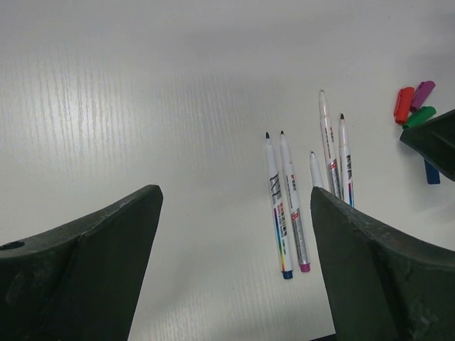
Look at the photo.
side-to-side offset of the red cap at (405, 97) from fingertips
Report lengths in centimetres.
Taken left-right from the claw, the red cap at (405, 97) is located 16.7 cm right.

What is the forward (approach-axis) distance from the jaw tips to the green cap at (425, 113) in centimetres?
In the pointing direction, the distance still to close between the jaws and the green cap at (425, 113) is 16.8 cm.

Give me the fingertip distance to the dark blue cap at (432, 182). Report lengths in centimetres.
Measured at the fingertips, my distance to the dark blue cap at (432, 182) is 26.1 cm.

The gripper needs to line up with the green cap at (425, 113); what side-to-side move does that take in centimetres?
The lateral offset of the green cap at (425, 113) from the gripper fingertips is 19.1 cm right.

how much further forward from the jaw tips to the red cap at (405, 97)
Report lengths in centimetres.
Looking down the gripper's axis, the fingertips are behind the red cap at (405, 97) by 17.9 cm.

